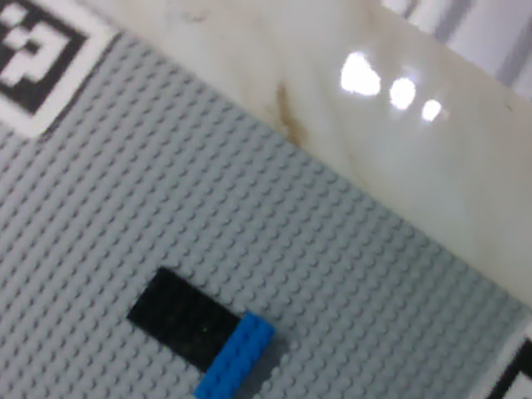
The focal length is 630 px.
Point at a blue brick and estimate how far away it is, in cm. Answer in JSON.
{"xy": [235, 360], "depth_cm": 30.5}
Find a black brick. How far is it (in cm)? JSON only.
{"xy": [179, 319], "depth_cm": 30.9}
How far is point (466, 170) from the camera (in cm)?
32.4
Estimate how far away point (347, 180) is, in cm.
32.0
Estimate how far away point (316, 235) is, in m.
0.319
